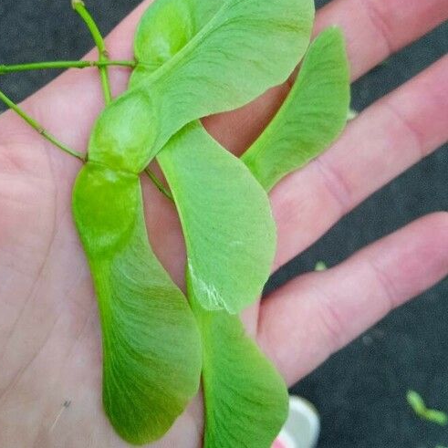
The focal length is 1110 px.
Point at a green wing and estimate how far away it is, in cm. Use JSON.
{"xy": [136, 309], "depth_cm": 17.6}
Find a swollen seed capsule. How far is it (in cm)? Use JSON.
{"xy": [125, 133], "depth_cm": 17.6}
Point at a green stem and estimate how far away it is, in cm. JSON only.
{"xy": [13, 67], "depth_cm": 17.6}
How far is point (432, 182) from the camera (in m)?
0.258
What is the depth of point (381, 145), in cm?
20.6
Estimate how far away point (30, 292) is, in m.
0.178
